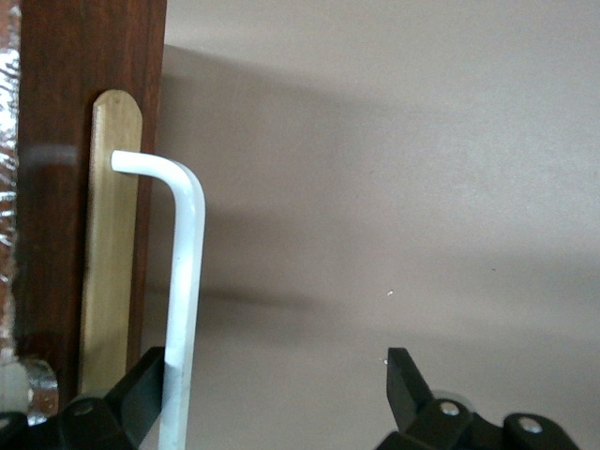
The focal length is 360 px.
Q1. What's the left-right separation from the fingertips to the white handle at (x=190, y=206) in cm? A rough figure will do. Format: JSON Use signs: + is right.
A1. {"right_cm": -3}

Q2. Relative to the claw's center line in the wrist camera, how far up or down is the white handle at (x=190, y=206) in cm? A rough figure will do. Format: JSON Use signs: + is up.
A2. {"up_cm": 7}

